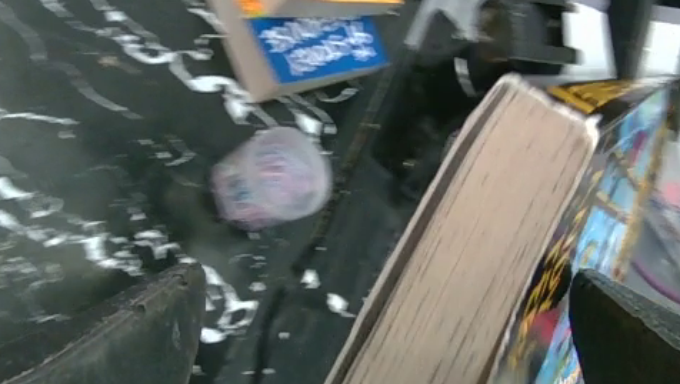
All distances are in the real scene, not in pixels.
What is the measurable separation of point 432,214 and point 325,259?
0.369 meters

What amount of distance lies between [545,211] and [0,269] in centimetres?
31.7

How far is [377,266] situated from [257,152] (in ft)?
0.521

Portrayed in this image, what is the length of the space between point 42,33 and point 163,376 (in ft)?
1.026

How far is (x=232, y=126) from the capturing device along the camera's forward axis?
1.450ft

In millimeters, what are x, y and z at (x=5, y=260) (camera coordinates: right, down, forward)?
(-174, 36, 336)

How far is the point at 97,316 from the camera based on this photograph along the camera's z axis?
0.353 feet

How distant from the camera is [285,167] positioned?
1.299ft

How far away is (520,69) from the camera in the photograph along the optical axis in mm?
466

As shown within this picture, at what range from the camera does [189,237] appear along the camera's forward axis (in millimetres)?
403

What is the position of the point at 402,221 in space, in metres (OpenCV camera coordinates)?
(0.054, 0.026, 0.527)

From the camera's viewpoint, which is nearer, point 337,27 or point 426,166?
point 337,27

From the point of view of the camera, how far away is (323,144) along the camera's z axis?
491mm

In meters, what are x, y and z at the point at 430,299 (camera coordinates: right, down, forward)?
(0.015, 0.017, 0.099)

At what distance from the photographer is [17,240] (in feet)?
1.121

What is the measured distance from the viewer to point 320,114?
1.628ft

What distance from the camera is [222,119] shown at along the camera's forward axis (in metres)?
0.439

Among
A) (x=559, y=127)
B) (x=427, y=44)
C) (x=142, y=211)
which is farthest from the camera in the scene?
(x=427, y=44)

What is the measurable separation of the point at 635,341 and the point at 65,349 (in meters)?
0.092

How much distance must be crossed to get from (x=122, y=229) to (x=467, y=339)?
31.6 centimetres

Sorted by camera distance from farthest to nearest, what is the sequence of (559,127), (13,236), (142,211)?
1. (142,211)
2. (13,236)
3. (559,127)

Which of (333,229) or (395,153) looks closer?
(333,229)
